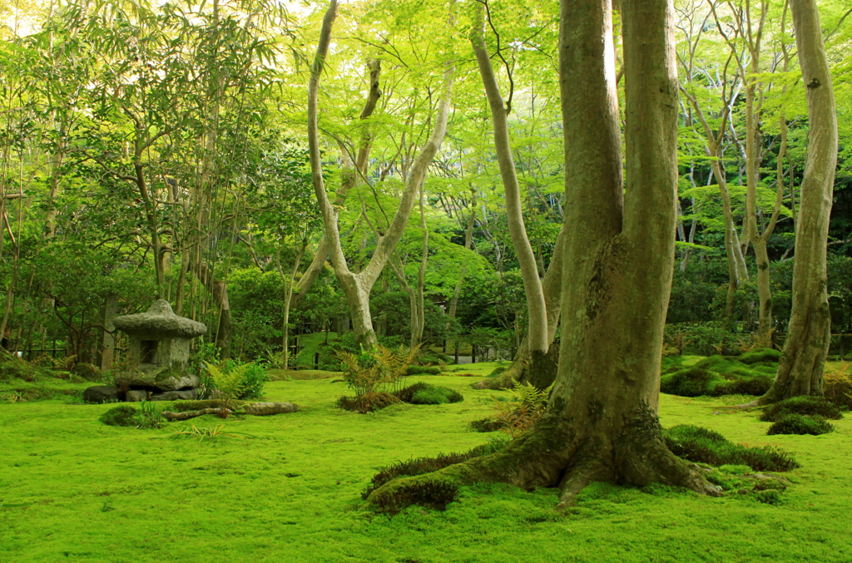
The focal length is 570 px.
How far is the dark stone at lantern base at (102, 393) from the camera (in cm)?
616.0
